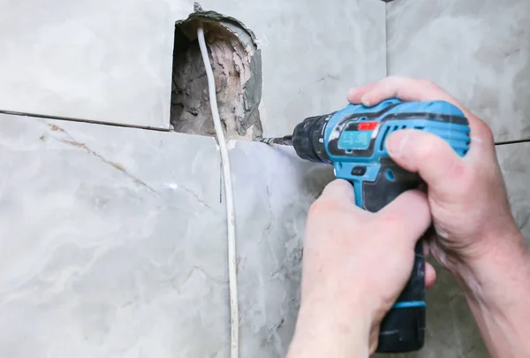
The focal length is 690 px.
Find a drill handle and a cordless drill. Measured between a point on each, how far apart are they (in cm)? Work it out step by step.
Drill handle: pixel (412, 295), depth ≈ 53.7 cm
Cordless drill: pixel (382, 182), depth ≈ 55.4 cm
Offset across the image ≈ 9.1 cm
Depth offset = 55.4 - 53.7 = 1.7 cm
Distance = √(offset across the image² + depth offset²) = √(9.1² + 1.7²) = 9.3 cm
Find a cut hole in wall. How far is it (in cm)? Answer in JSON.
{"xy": [226, 74], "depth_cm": 75.9}
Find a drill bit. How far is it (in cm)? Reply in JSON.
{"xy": [278, 140], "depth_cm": 69.8}
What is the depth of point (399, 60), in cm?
82.3
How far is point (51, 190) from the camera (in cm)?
56.2
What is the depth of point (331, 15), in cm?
77.6
